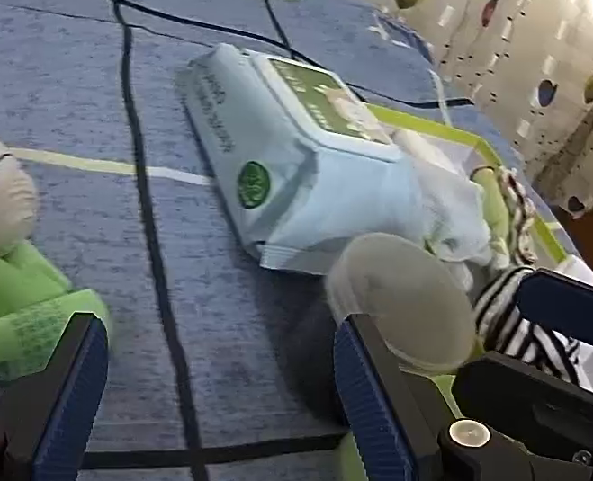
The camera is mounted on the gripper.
From the lens, point <408, 164> is about 29.9 centimetres away.
Relative to the camera, point <64, 352> sits at a depth of 10.0 centimetres.
The camera sees point <113, 346> at a depth of 21.3 centimetres.
